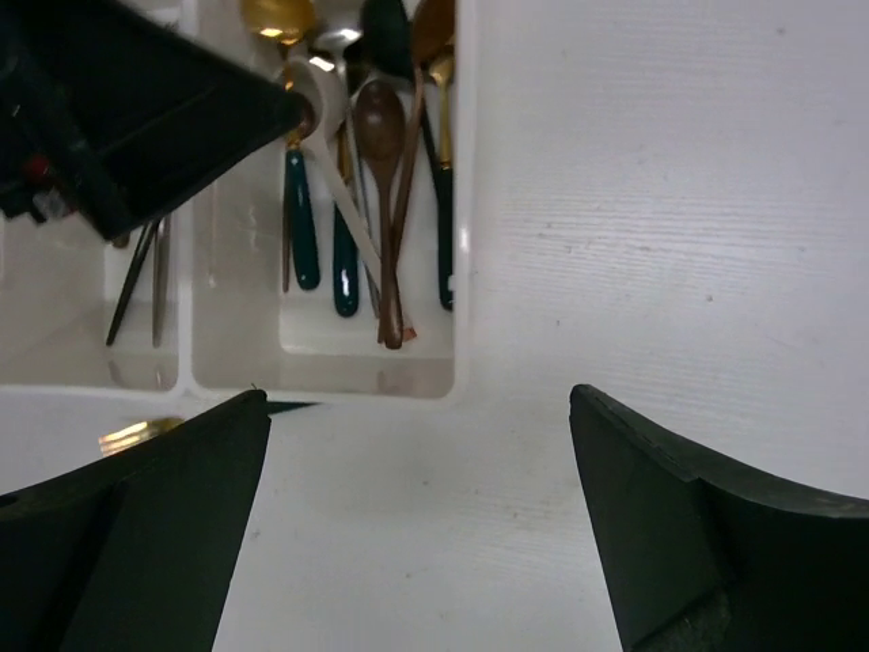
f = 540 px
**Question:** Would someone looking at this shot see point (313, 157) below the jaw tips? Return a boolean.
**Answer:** false

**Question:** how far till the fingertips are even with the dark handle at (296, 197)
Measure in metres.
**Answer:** 0.200 m

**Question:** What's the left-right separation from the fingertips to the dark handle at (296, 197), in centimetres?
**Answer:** 8.2 cm left

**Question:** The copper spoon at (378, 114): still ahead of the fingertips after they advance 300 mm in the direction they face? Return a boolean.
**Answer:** false

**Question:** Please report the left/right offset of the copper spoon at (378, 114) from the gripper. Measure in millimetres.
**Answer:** 28 mm left

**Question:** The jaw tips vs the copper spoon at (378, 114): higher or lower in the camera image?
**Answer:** lower

